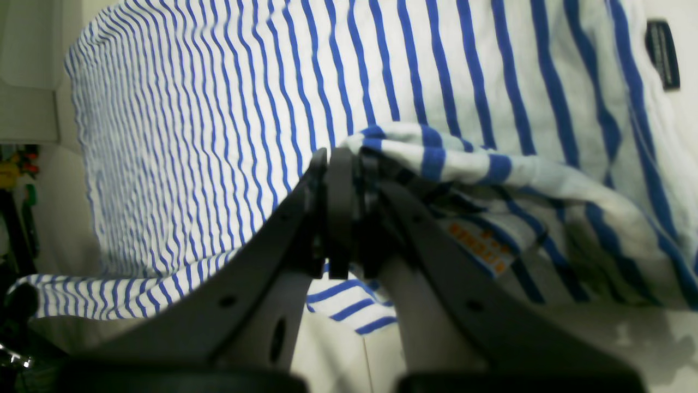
60 mm — is pixel [625, 24] closer than that to the camera? Write 1 for yes and 0 for no.
Answer:
0
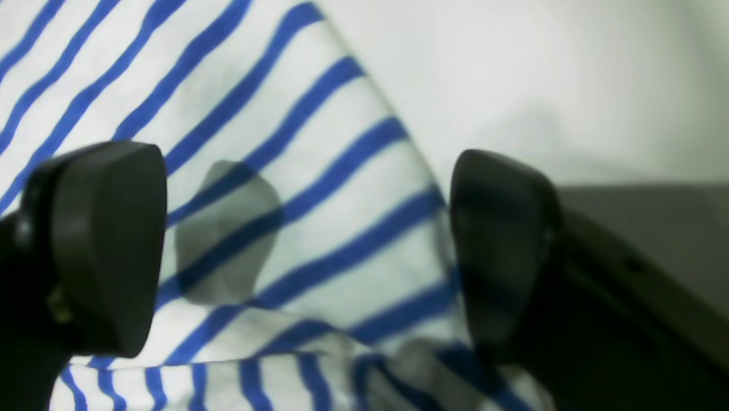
300 mm — is pixel [295, 149] closer than that to the camera? Write 1 for yes and 0 for no.
Answer:
1
